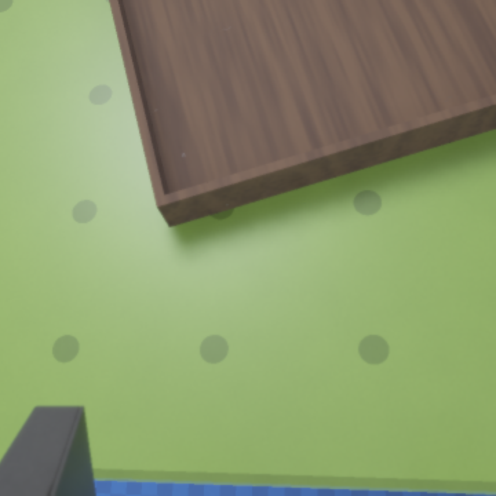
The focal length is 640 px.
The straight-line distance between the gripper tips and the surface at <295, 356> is 5.1 centimeters.
